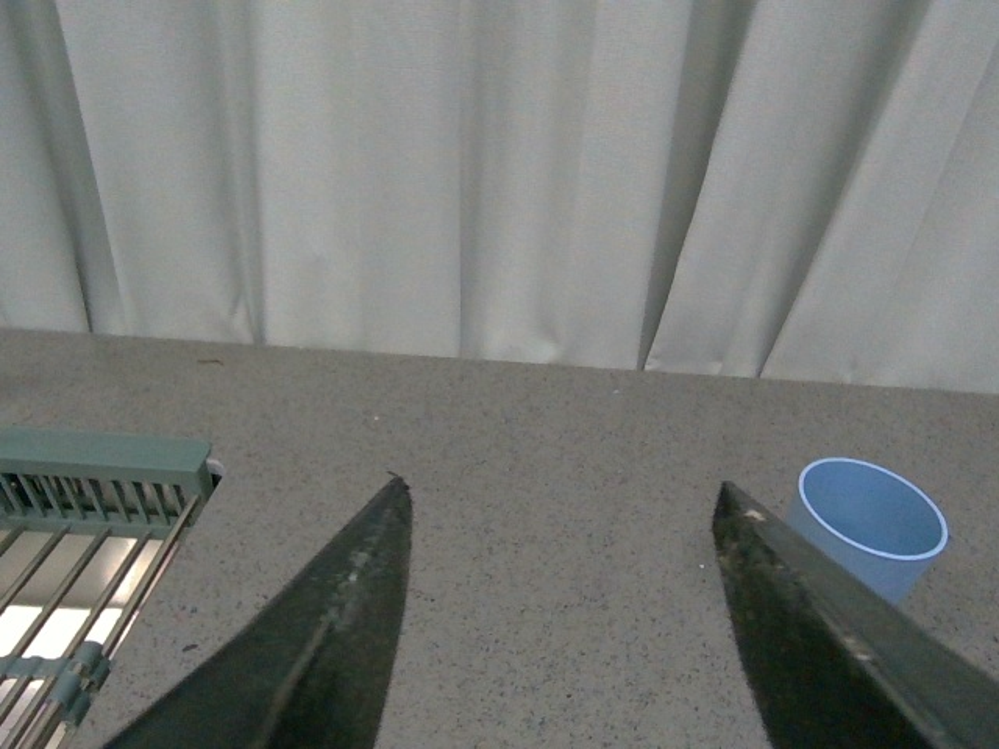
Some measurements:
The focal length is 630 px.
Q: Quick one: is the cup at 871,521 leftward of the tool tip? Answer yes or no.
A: no
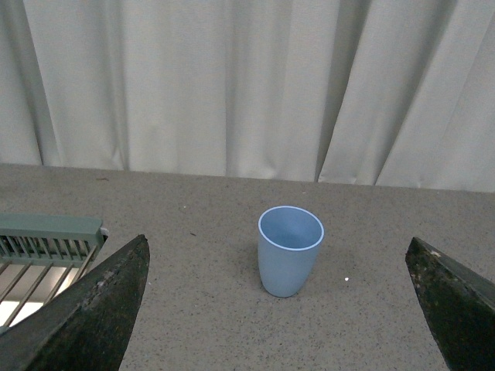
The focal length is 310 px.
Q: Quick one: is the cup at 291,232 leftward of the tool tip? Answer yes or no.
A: no
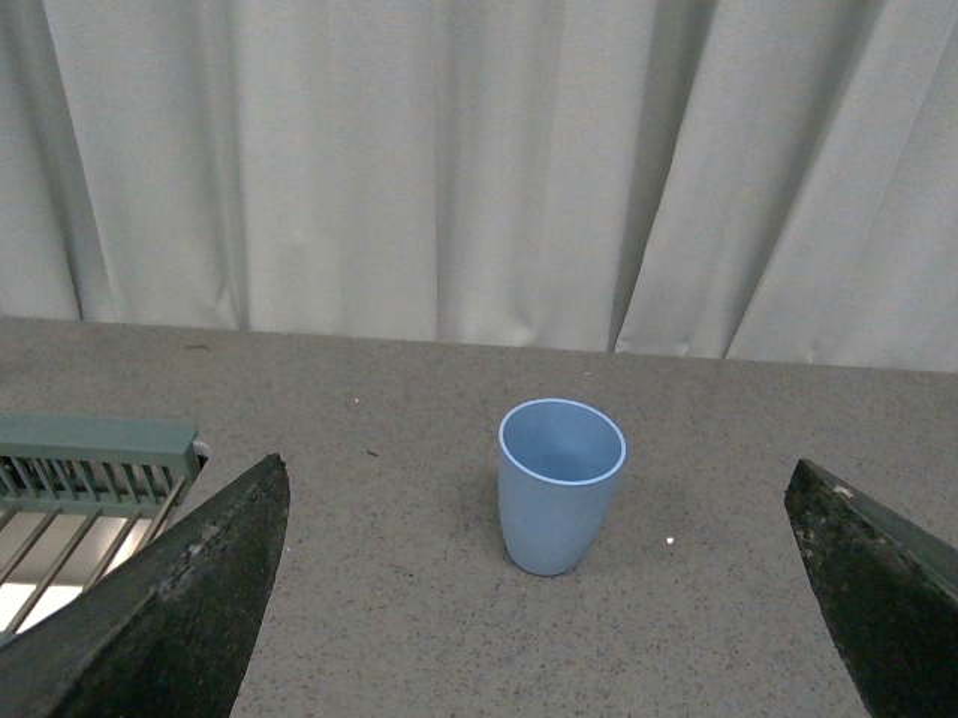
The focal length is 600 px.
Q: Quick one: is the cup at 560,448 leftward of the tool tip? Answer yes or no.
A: no
